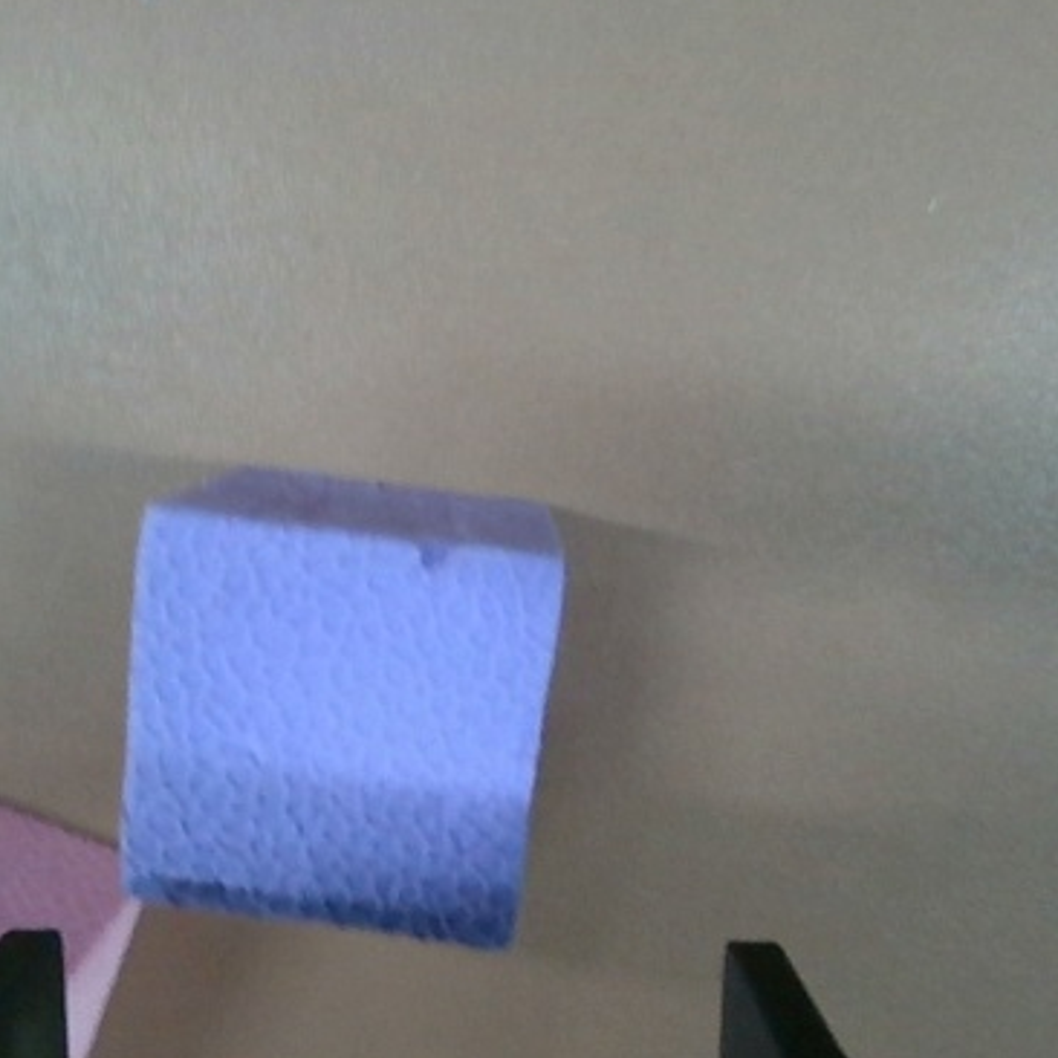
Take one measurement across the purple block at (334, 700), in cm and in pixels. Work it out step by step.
Physical size ≈ 5.8 cm
Edge pixels: (131, 672), (537, 729)
Apparent size = √((537 − 131)² + (729 − 672)²) = 410 px
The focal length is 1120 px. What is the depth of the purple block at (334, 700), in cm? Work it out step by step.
Depth = focal length × physical size / apparent size = 1120 × 5.8 / 410 = 15.8 cm
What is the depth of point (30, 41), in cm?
20.0
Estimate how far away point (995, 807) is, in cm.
21.8
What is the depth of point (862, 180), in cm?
19.7
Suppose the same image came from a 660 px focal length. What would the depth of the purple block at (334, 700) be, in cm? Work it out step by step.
Depth = focal length × physical size / apparent size = 660 × 5.8 / 410 = 9.3 cm
